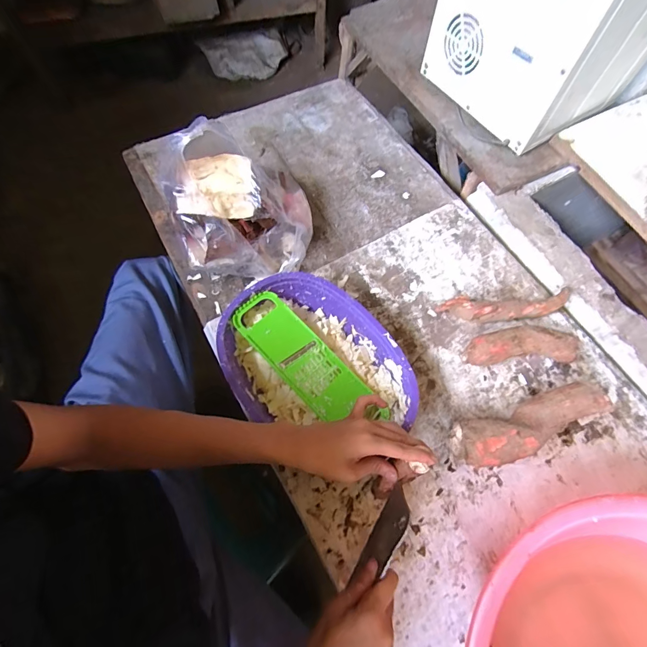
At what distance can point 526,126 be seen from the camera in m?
0.68

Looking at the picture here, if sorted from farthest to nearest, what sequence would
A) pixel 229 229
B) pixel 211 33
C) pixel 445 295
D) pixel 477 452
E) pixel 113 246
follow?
pixel 211 33 → pixel 113 246 → pixel 445 295 → pixel 229 229 → pixel 477 452

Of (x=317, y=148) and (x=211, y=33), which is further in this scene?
(x=211, y=33)

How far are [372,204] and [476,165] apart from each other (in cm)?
22.9

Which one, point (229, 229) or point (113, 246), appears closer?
point (229, 229)

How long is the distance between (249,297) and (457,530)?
0.44 m

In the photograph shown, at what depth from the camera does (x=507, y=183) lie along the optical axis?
0.71 m

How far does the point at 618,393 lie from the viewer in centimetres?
57.8

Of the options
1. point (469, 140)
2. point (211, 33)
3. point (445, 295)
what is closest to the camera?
point (445, 295)

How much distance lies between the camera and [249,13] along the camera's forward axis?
62.57 inches

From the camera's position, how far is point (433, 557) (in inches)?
19.02

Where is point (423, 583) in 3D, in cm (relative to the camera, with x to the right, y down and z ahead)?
(12.9, 33.4, 47.2)

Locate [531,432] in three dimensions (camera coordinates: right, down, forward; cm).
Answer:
(28.3, 14.7, 49.9)

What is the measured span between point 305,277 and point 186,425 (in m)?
0.28

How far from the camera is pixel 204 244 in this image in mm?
583

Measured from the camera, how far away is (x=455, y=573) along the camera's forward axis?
47.6 cm

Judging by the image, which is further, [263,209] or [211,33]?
[211,33]

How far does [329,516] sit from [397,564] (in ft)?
0.34

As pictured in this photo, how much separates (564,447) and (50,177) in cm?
188.4

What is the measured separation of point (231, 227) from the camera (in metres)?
0.57

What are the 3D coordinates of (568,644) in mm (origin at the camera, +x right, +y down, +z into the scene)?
(287, 376, 430)

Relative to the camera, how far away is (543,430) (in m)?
0.51

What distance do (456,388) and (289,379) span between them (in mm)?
264
